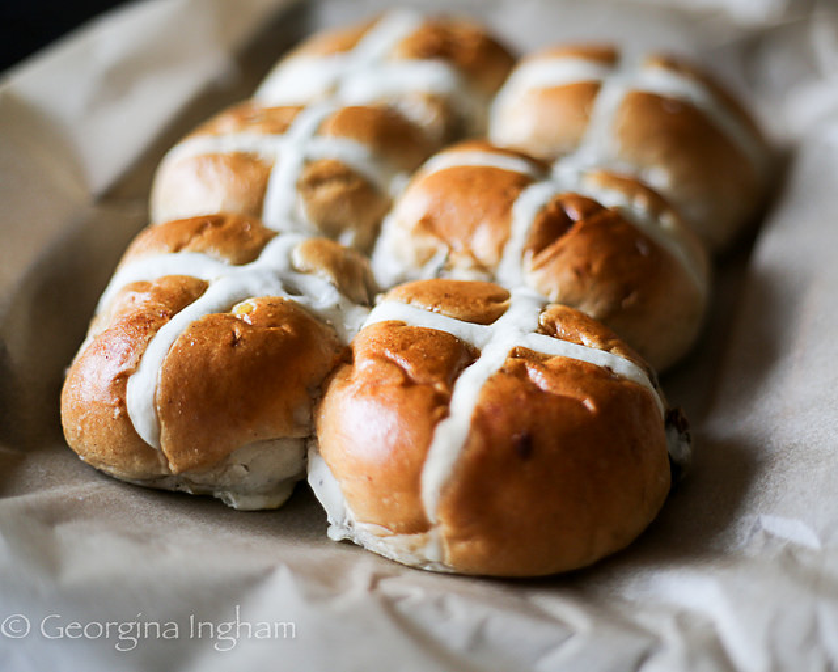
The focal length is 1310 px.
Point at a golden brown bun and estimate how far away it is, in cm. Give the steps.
Pixel: (513, 451)
Endpoints: (317, 419), (668, 472)
Apparent span = sqrt((668 - 317)^2 + (472 - 419)^2) = 355 px
Real span: about 8.0 cm
Depth = focal length * real span / apparent span = 1310 * 8.0 / 355 = 29.5 cm
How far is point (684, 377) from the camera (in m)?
0.381
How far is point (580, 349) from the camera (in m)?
0.313
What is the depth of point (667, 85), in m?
0.420
